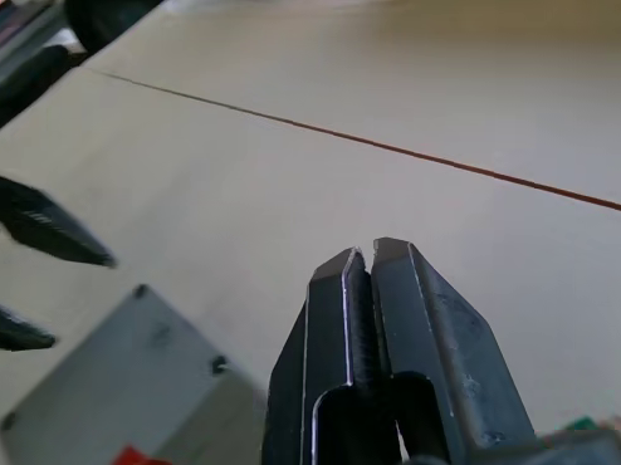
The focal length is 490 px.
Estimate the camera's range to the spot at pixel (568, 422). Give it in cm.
15 centimeters
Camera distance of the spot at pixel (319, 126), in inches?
13 inches
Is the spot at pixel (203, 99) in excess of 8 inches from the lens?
Yes
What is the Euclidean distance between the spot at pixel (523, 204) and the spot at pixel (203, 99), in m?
0.32 meters
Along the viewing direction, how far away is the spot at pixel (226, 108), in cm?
41 centimeters
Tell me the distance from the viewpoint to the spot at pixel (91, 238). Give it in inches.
9 inches
